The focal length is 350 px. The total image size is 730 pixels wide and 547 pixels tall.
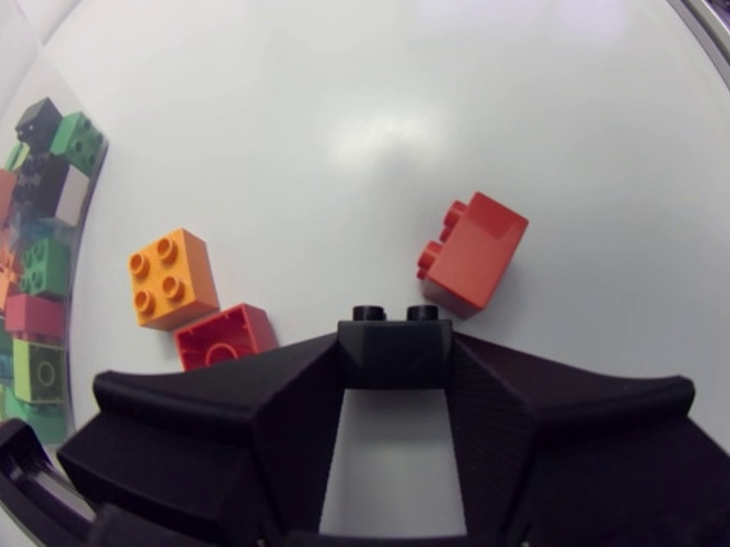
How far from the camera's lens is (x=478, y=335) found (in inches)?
4.68

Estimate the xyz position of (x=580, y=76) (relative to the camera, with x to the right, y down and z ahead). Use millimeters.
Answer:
(117, -107, 139)

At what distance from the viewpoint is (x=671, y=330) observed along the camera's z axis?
0.347 ft

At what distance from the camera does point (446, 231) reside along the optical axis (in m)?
0.108

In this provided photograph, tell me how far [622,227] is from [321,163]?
137 millimetres

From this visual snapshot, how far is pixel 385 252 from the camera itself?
0.130m

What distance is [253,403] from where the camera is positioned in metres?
0.045

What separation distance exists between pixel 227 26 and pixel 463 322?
0.238 meters

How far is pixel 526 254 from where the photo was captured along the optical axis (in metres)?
0.123

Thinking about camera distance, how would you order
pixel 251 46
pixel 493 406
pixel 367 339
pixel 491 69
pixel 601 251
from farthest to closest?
pixel 251 46
pixel 491 69
pixel 601 251
pixel 367 339
pixel 493 406

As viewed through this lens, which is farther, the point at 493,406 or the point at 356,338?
the point at 356,338

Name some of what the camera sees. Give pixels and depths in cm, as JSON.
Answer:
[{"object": "orange brick", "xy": [171, 277], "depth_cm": 11.5}, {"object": "black brick", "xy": [396, 338], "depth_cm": 9.4}, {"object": "flat red brick", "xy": [225, 335], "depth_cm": 11.5}]

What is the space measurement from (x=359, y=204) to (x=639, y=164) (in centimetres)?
14.0

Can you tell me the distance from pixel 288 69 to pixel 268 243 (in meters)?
0.100

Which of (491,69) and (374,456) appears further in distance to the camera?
(491,69)

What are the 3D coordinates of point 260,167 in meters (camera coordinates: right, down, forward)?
(-0.048, -0.047, 0.146)

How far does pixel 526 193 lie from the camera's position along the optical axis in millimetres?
128

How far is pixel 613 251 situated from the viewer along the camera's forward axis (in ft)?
0.387
